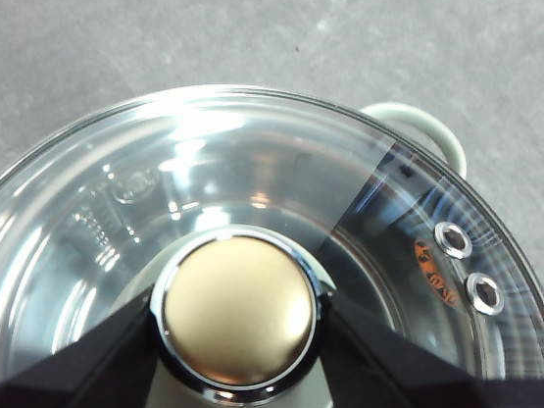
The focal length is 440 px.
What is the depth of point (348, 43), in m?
0.425
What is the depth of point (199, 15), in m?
0.435
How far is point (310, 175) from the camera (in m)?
0.229
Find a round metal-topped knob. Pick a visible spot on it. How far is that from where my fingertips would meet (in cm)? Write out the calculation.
Where the fingertips would meet: pixel (237, 297), depth ≈ 13.3 cm
Round metal-topped knob: pixel (237, 304), depth ≈ 10.4 cm
Ahead = object depth − fingertip depth = 10.4 − 13.3 = -2.9 cm
Right of the fingertips ≈ 0.0 cm
Down from the fingertips ≈ -0.4 cm
Distance = √(ahead² + right² + down²) = √((-2.9)² + 0.0² + (-0.4)²) = 2.9 cm
